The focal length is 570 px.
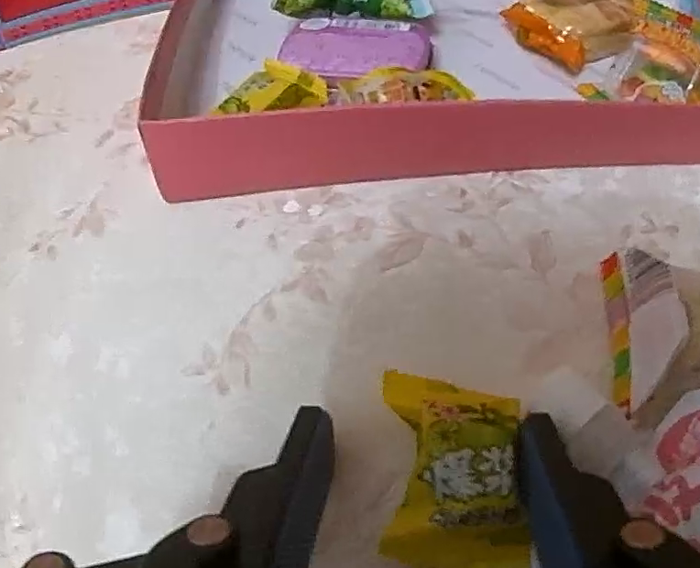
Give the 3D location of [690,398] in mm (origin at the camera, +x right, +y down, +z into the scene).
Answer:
(78, 27, 110)

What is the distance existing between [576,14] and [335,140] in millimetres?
137

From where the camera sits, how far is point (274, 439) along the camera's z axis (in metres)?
0.13

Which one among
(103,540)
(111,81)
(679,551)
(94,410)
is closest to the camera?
(679,551)

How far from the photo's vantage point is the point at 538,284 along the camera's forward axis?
15.4 centimetres

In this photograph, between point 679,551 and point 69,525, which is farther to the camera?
point 69,525

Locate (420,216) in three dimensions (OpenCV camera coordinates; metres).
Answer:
(0.021, -0.021, 0.171)

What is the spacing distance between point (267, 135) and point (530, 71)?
128 mm

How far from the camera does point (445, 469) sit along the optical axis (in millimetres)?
106

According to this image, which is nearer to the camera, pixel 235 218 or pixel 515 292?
pixel 515 292

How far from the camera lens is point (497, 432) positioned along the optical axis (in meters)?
0.11

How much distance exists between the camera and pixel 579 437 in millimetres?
115

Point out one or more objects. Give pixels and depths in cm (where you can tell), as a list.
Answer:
- round table (77, 316): 15.4 cm
- yellow snack packet (457, 481): 10.4 cm
- pink shallow box (489, 151): 17.4 cm
- clear cracker pack (654, 325)

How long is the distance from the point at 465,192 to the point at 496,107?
31 mm

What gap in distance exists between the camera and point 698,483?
9.3 cm

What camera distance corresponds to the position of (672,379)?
117 mm

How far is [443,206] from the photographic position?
174 millimetres

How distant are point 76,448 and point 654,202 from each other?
0.20 metres
